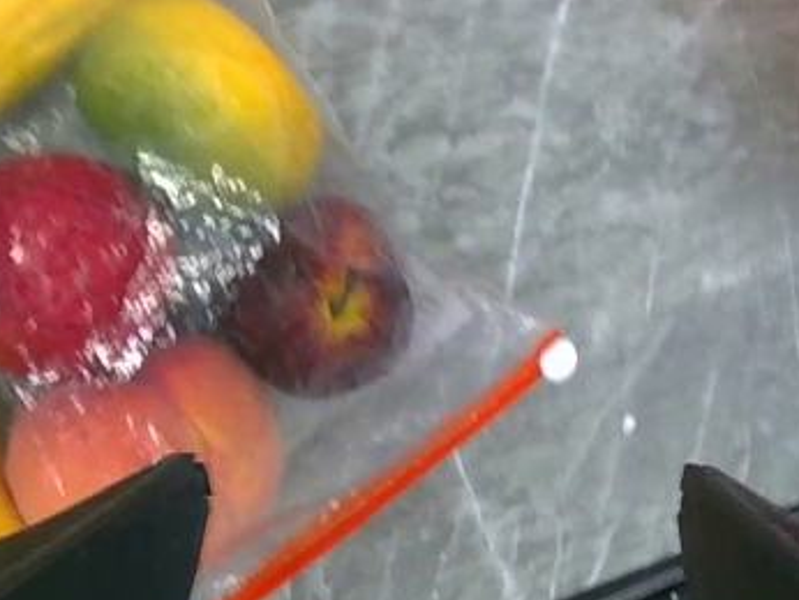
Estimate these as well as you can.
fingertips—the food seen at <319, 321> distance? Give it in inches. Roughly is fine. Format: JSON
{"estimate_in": 5}
